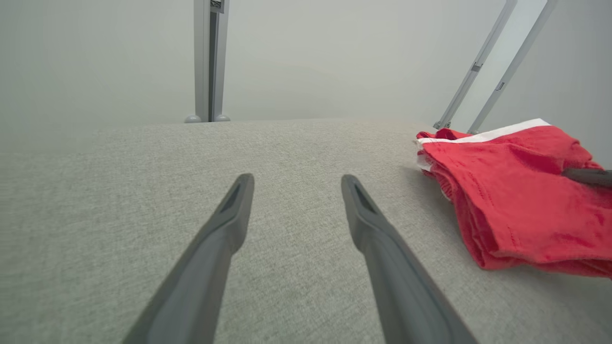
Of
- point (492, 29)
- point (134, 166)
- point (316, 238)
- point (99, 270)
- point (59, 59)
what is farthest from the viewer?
point (492, 29)

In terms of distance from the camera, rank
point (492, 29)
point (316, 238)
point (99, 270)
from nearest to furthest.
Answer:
point (99, 270), point (316, 238), point (492, 29)

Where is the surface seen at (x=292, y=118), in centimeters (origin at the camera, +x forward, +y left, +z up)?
(72.0, 4.1, 14.1)

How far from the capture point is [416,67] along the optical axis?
0.859 m

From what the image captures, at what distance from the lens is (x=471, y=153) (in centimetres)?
22.4

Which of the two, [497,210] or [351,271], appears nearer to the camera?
[351,271]

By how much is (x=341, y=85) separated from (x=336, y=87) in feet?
0.062

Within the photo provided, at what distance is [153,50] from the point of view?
17.74 inches

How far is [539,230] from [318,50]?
604 mm

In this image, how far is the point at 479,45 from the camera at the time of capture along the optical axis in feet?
3.206

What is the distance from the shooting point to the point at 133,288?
0.375ft

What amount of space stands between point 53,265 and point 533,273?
33.5 cm

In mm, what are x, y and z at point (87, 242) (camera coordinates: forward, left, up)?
(127, 124, -45)

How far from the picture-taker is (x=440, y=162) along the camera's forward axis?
8.50 inches

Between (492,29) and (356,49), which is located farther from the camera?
(492,29)

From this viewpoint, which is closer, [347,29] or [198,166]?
[198,166]

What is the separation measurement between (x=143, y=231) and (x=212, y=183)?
0.061 m

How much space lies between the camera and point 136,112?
0.493 metres

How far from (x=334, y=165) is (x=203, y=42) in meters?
0.430

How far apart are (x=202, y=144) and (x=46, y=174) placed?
12.1cm

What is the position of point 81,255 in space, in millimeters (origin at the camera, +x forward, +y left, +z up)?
(121, 122, -50)

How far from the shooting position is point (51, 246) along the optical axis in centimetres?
12.1

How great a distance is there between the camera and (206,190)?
18.2cm
